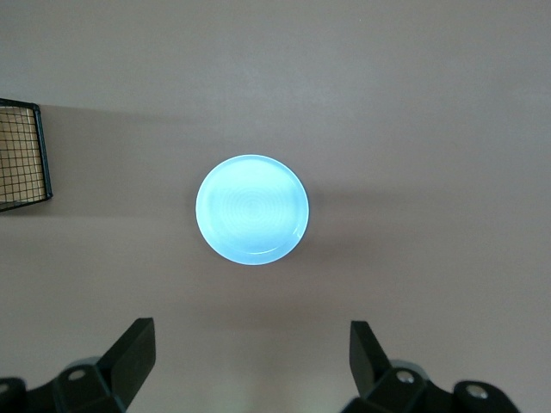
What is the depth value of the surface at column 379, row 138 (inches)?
21.2 inches
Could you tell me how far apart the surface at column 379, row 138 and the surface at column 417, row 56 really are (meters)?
0.136 meters
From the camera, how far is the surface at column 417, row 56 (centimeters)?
51.3 centimeters
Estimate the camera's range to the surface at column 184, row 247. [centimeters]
58.6 centimeters
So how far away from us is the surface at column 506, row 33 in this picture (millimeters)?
503 millimeters
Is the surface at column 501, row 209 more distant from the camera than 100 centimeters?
no
